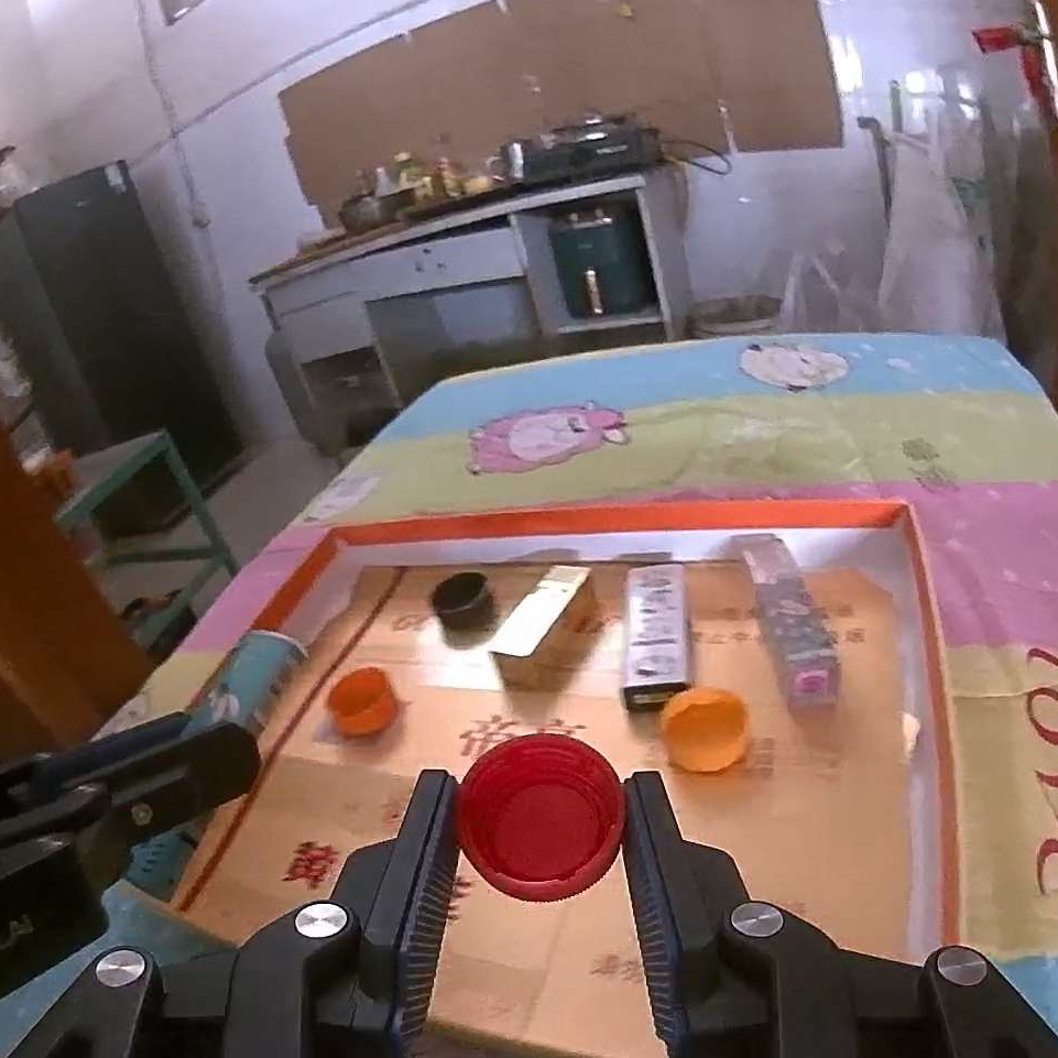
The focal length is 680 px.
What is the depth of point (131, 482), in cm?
221.6
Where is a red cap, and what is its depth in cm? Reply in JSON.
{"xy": [543, 802], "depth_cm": 11.9}
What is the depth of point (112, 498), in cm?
222.1
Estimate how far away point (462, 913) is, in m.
0.203
